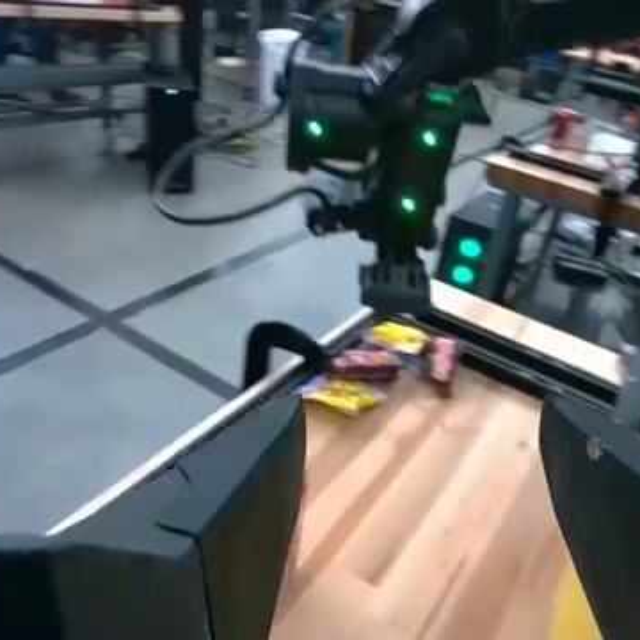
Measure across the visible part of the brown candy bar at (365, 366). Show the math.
Actual span ≈ 8.1 cm
Opposite edges: (329, 366), (400, 366)
Span in pixels = 400 - 329 = 71 px
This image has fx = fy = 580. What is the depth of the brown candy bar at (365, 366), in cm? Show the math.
Distance from the camera = focal length × actual span / span in pixels = 580 × 8.1 / 71 = 66.2 cm
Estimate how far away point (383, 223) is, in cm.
46.9
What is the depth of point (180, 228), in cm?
299.5
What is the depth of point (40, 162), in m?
3.415
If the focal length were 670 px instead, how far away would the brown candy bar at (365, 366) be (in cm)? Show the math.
Distance from the camera = focal length × actual span / span in pixels = 670 × 8.1 / 71 = 76.4 cm
